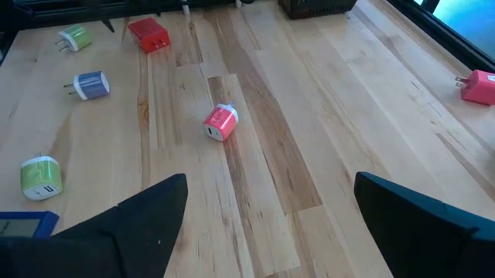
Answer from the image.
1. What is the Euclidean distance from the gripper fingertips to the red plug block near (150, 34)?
Around 391 mm.
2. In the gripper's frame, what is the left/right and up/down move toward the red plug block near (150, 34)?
177 mm left; 71 mm up.
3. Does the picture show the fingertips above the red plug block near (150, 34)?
No.
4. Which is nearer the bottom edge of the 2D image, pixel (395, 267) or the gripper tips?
Pixel (395, 267).
